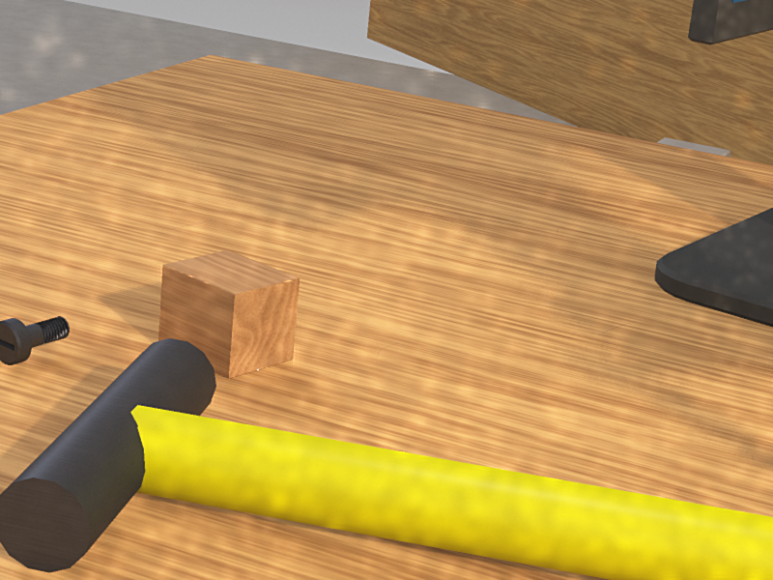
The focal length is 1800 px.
distance from the spot at (501,284) to the block at (230,310) is roughly 0.16 m
The camera is separated from the spot at (449,260) by 0.75 m.
From the lens, the bolt at (28,337) is about 0.60 m away.
The block at (230,310) is at a depth of 0.60 m.
